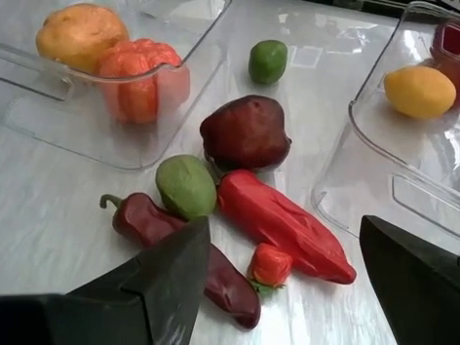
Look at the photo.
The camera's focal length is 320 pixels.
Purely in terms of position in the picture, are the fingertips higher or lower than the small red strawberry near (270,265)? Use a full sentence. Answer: In the picture, the fingertips appear higher than the small red strawberry near (270,265).
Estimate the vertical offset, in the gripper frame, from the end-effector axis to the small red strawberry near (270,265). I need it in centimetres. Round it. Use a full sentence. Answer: The gripper's vertical error to the small red strawberry near (270,265), expressed in its own frame, is 8 cm down.
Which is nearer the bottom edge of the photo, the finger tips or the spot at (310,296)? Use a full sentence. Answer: The spot at (310,296) is closer to the bottom edge than the finger tips.
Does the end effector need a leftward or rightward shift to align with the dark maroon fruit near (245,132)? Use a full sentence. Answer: Measured against the claw, the dark maroon fruit near (245,132) lies left.
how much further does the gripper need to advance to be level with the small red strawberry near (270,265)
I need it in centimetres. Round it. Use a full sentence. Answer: Only counting the approach direction, the small red strawberry near (270,265) is forward of the fingertip plane by 9 cm.
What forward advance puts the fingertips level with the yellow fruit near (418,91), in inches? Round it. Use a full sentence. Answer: Along where the gripper points, the separation between its tips and the yellow fruit near (418,91) is 10 in.
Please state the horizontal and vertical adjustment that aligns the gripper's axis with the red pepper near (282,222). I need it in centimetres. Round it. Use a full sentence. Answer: The sideways and vertical offset from the gripper's axis to the red pepper near (282,222) is 1 cm right and 6 cm down.
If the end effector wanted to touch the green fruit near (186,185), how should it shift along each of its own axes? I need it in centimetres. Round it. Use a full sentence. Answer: The TCP reaches the green fruit near (186,185) after a tool-frame translation of 6 cm left, 3 cm down and 12 cm forward.
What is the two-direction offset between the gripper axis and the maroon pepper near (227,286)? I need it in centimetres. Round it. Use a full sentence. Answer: Aligning the claw with the maroon pepper near (227,286) in the gripper's frame takes 3 cm left and 8 cm down.
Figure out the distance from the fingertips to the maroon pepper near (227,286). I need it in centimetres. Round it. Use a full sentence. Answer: The distance from the fingertips to the maroon pepper near (227,286) is 12 cm.
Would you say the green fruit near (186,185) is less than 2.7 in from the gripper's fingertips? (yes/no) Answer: no
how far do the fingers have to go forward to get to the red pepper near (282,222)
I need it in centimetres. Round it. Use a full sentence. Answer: For the fingertips to be even with the red pepper near (282,222), the arm must advance 12 cm.
